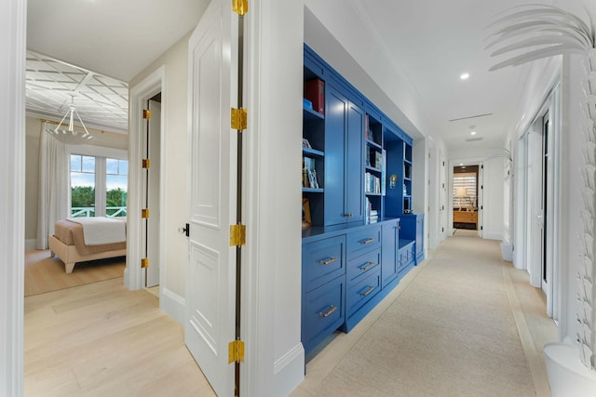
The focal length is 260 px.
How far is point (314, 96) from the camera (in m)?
2.13
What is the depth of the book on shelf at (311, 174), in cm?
210.1
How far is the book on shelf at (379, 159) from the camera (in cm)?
333.6
